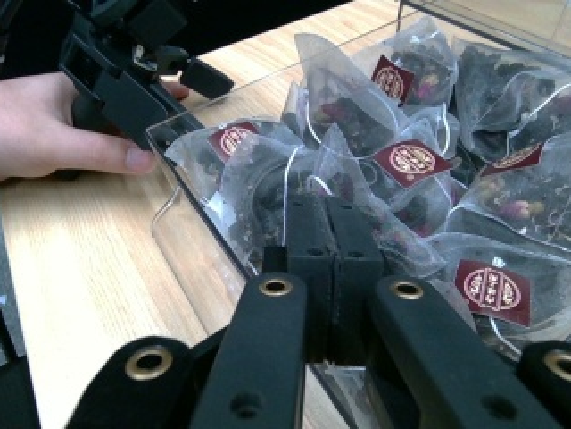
Measured from the camera, the spot at pixel (13, 370) sits behind the spot at pixel (41, 381) by eight centimetres.
The difference in camera distance, the spot at pixel (177, 322) minus the spot at pixel (534, 238), is nine centimetres.
The estimated depth of the spot at pixel (236, 49) from the camera is thirty-nine centimetres.
From the viewpoint of this photo, the spot at pixel (339, 285) is eight centimetres away.
The Euclidean distance from the spot at pixel (177, 322) to the spot at pixel (339, 285) measures fifteen centimetres.
The distance from the camera to the spot at pixel (52, 220) comes out to twenty-six centimetres.
